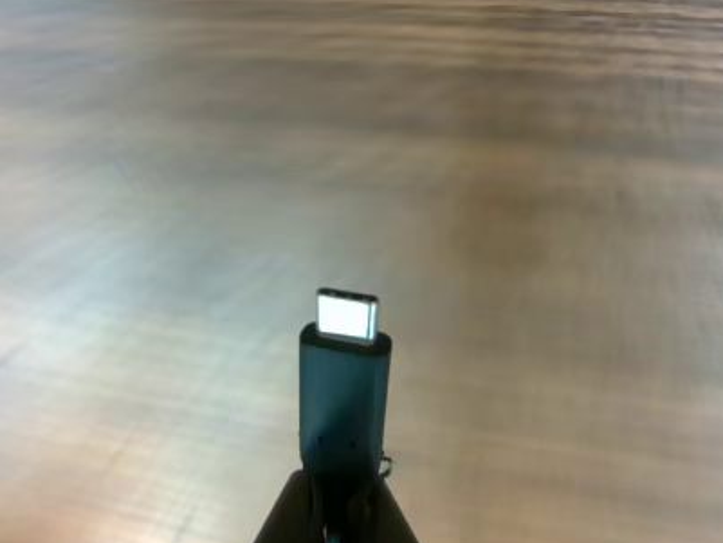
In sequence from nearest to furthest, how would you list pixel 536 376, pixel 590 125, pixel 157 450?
pixel 590 125 < pixel 536 376 < pixel 157 450

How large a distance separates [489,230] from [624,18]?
1.68 inches

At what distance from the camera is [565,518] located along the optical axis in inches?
5.80

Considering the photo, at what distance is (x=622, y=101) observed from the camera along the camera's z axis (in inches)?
4.06

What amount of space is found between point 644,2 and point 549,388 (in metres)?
0.08

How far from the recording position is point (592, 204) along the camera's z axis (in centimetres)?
11.2

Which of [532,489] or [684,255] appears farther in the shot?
[532,489]

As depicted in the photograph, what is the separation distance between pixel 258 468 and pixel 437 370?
0.06m

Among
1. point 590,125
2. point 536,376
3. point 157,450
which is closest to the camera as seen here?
point 590,125

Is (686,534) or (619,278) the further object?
(686,534)

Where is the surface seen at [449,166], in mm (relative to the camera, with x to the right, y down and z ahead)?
(17, -20, 114)

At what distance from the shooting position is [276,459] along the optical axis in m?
0.16

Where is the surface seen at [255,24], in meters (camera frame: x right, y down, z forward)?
(-0.020, -0.046, 0.108)

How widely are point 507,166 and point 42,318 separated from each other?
123 millimetres

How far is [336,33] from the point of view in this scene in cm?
10.7

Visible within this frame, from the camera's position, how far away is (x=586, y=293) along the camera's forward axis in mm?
120

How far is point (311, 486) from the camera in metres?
0.08

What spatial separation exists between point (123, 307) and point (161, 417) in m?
0.04

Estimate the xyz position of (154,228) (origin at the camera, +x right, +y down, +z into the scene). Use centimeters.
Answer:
(-4.8, -1.0, 13.2)

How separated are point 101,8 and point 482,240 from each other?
0.288ft

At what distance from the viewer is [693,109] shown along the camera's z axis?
102 mm

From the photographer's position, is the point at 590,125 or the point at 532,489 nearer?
the point at 590,125

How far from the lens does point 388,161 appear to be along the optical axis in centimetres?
11.5
